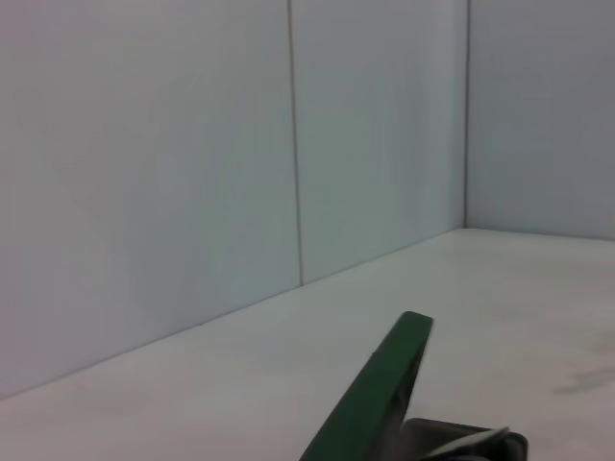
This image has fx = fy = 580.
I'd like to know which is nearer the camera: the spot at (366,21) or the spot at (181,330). the spot at (181,330)
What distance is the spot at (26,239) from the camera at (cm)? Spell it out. forty centimetres
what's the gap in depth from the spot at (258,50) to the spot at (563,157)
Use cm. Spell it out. twenty-six centimetres
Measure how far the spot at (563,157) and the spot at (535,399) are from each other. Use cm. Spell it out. fifty-two centimetres
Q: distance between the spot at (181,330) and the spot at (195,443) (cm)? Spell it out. eighteen centimetres
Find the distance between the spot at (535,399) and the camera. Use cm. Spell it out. thirty-eight centimetres
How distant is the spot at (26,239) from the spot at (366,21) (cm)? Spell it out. forty-four centimetres
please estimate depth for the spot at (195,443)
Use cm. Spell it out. thirty-four centimetres
